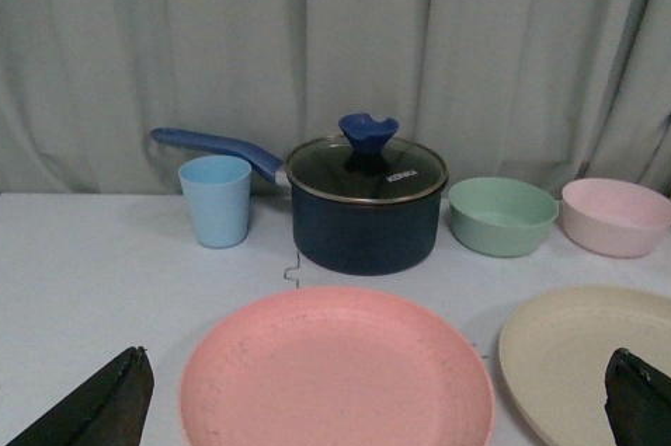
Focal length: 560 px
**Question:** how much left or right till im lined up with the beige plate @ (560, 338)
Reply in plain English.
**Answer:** Measured left/right from the fingertips, the beige plate @ (560, 338) sits 20.0 cm right.

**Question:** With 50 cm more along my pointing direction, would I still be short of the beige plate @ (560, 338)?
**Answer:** Nope

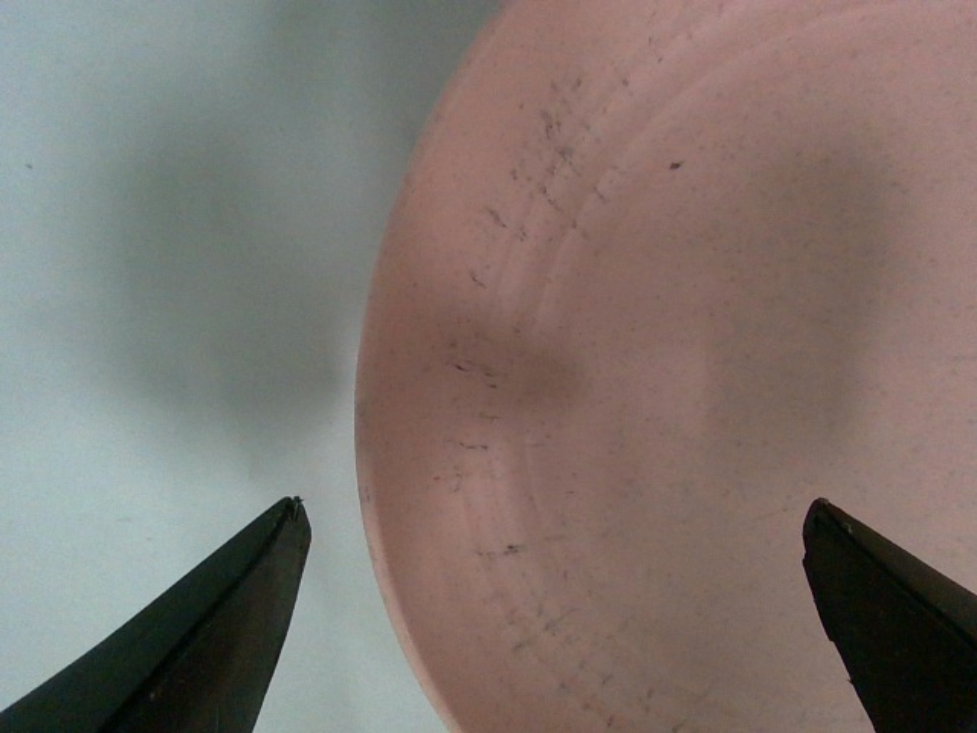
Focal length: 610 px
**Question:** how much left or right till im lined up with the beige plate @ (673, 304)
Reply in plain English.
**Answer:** Measured left/right from the fingertips, the beige plate @ (673, 304) sits 3.1 cm right.

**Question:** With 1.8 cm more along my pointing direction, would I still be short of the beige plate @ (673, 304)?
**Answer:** Yep

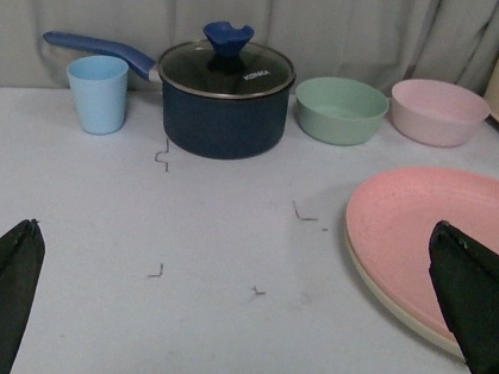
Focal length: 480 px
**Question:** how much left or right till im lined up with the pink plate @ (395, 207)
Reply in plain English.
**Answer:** Measured left/right from the fingertips, the pink plate @ (395, 207) sits 20.6 cm right.

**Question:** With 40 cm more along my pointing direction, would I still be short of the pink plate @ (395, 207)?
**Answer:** Nope

